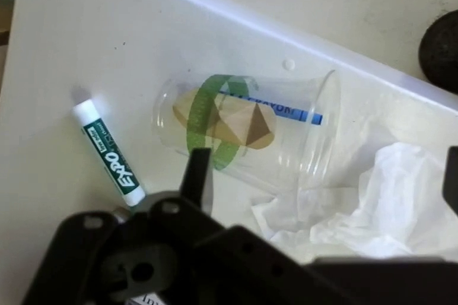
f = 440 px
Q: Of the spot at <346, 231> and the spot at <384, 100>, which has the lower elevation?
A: It's the spot at <384, 100>.
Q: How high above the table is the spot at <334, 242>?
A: It's 2.8 cm up.
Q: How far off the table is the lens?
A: It's 30.0 cm up.
